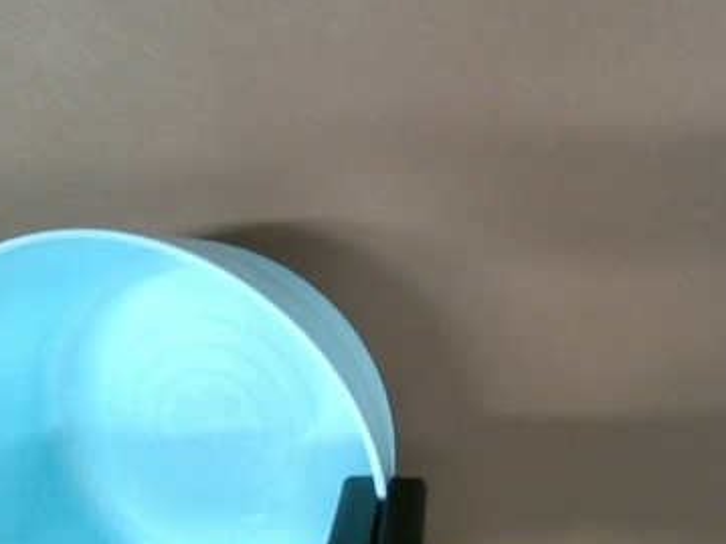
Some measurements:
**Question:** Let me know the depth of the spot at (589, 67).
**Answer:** about 6.9 in

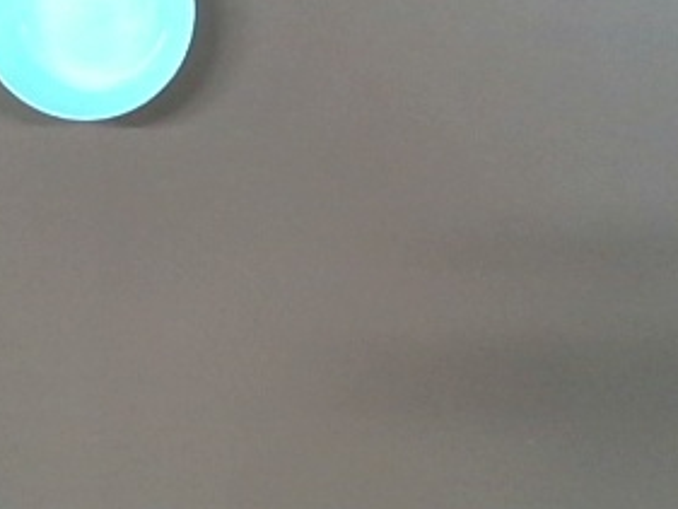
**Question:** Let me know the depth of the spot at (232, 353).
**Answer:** about 23.0 in

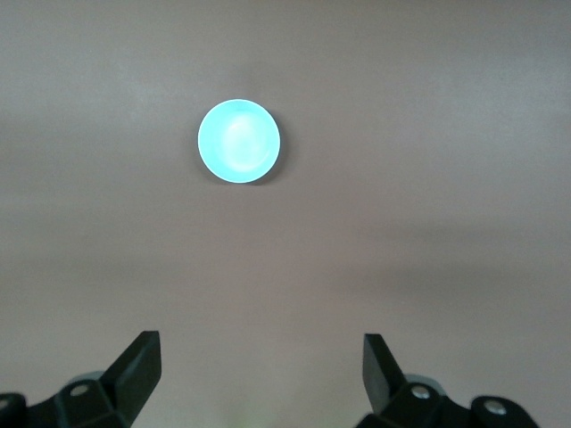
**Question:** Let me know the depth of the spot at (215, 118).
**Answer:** about 20.1 in

